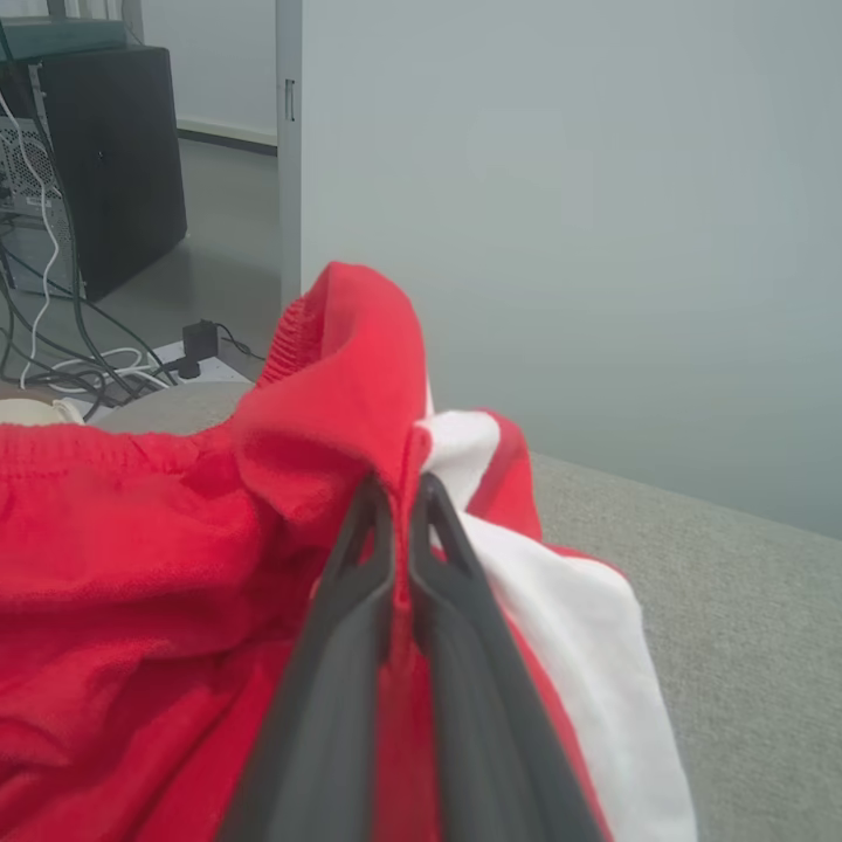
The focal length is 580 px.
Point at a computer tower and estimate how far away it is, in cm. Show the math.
Position in the image: (91, 95)
Endpoints: (58, 55), (84, 295)
Apparent size = √((84 − 58)² + (295 − 55)²) = 241 px
Real size ≈ 45.1 cm
Distance from the camera = focal length × real size ÷ apparent size = 580 × 45.1 ÷ 241 = 108.5 cm
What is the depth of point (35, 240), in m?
1.171
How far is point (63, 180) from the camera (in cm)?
106.7
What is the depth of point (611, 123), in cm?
45.9
